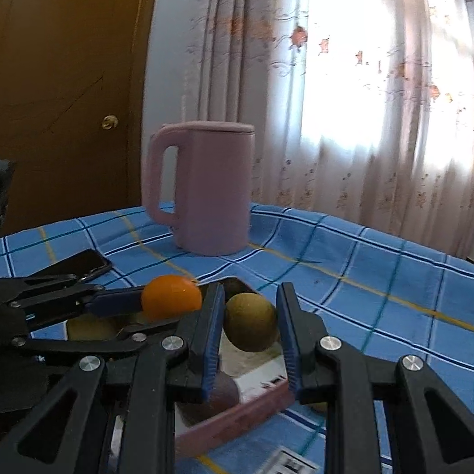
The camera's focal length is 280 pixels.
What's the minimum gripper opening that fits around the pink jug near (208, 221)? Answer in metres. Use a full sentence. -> For the pink jug near (208, 221), the width is 0.175 metres.
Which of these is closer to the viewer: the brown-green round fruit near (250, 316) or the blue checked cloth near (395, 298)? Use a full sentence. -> Between the brown-green round fruit near (250, 316) and the blue checked cloth near (395, 298), the one that comes first in depth is the brown-green round fruit.
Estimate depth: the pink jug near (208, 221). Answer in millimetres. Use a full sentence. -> In this image, the depth of the pink jug near (208, 221) is roughly 440 millimetres.
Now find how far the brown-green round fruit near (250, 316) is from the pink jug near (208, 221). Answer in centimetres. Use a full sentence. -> Between the pink jug near (208, 221) and the brown-green round fruit near (250, 316), the distance is 33.5 centimetres.
